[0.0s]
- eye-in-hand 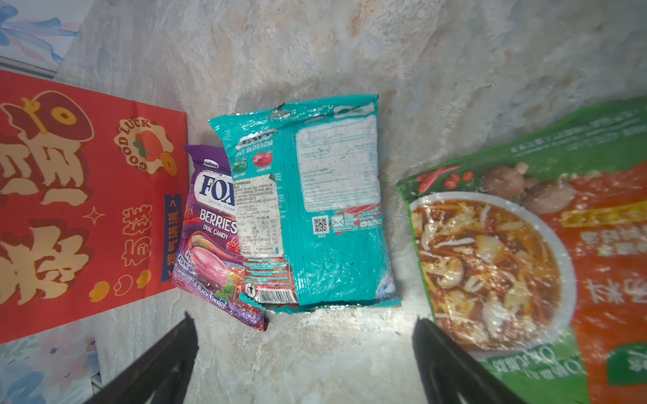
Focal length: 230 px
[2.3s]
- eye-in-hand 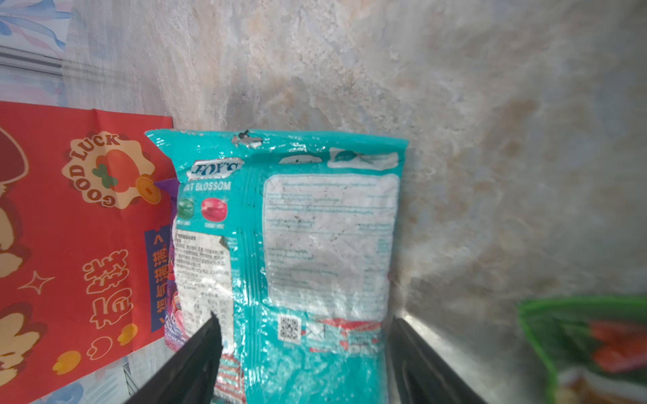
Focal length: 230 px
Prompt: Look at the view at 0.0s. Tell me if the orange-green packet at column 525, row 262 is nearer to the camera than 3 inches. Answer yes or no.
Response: No

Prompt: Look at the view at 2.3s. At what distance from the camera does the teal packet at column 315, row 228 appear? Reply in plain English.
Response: 3.4 inches from the camera.

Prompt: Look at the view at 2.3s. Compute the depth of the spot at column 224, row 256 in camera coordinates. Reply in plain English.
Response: Close to 4.3 inches.

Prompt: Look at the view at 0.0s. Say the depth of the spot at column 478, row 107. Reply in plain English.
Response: Looks like 5.4 inches.

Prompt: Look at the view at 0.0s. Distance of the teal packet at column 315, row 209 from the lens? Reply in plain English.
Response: About 6.5 inches from the camera.

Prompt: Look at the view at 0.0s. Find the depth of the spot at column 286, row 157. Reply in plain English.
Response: Somewhere near 6.6 inches.

